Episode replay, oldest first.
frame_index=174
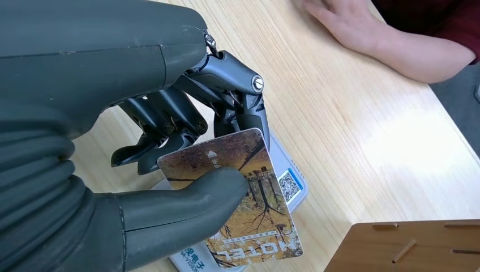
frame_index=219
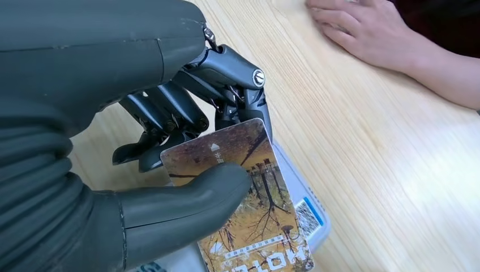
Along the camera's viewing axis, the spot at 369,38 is 29.0 centimeters out.
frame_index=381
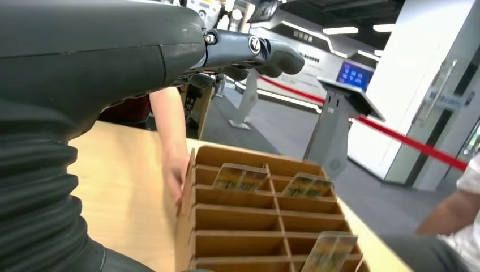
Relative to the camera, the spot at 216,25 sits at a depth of 205.7 centimeters.
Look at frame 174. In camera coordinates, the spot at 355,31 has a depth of 31.4 centimeters.
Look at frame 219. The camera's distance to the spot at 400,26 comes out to 28.5 centimeters.
